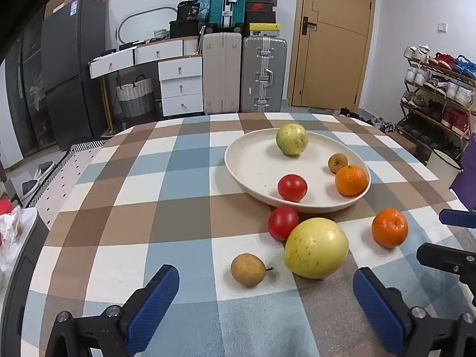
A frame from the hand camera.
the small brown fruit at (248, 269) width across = 3 cm
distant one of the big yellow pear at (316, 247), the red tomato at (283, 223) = the red tomato
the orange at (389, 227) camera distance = 21 cm
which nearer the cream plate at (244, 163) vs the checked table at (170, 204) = the checked table
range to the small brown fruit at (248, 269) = 17 cm
